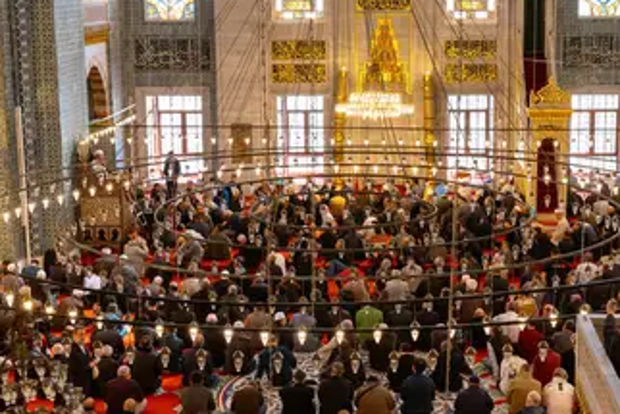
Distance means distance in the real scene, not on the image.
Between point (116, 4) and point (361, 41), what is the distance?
390 centimetres

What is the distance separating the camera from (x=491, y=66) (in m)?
18.4

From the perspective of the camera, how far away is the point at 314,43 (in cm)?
1871

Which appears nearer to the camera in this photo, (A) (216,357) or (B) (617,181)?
(A) (216,357)

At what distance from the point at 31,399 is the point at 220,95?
34.5 ft

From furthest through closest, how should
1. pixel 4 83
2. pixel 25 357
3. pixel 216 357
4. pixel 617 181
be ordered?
pixel 617 181 > pixel 4 83 > pixel 216 357 > pixel 25 357

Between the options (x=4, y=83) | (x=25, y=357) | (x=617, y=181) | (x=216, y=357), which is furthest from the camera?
(x=617, y=181)

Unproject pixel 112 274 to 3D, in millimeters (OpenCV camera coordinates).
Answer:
(-1900, 650, 11582)

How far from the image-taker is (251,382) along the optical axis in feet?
30.9

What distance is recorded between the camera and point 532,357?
9668 millimetres

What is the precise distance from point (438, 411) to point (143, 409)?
2.28 metres

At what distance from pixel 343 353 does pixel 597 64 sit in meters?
10.6

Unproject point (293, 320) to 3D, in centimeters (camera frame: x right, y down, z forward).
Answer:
(-13, 94, 991)

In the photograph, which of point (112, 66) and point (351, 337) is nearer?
point (351, 337)

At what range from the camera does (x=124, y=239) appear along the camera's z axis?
14.8 meters

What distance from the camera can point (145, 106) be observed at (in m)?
19.4

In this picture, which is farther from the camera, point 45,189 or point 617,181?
point 617,181

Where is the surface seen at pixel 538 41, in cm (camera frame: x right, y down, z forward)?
(336, -244, 1737)

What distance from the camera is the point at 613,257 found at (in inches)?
440

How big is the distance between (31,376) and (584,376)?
4.75 meters

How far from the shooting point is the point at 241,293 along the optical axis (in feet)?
37.7

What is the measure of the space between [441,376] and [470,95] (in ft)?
31.6

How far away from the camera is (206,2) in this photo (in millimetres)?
19015
